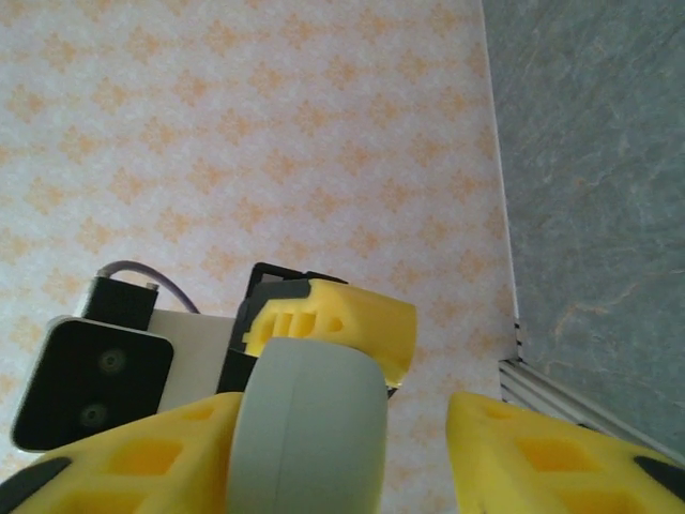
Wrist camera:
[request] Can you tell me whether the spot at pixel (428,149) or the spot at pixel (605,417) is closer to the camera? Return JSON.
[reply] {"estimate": "spot at pixel (605,417)"}
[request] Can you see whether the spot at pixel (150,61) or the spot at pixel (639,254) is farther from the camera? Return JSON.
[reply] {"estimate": "spot at pixel (150,61)"}
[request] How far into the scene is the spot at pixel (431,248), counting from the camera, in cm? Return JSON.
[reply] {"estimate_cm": 73.5}
